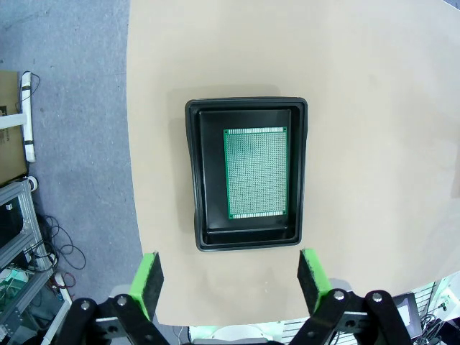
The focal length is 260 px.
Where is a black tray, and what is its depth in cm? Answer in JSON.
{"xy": [208, 116], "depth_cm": 30.5}
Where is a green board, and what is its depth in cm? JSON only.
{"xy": [256, 151], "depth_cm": 32.1}
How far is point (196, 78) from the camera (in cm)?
29.5
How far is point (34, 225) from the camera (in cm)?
110.8
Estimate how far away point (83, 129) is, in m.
1.12
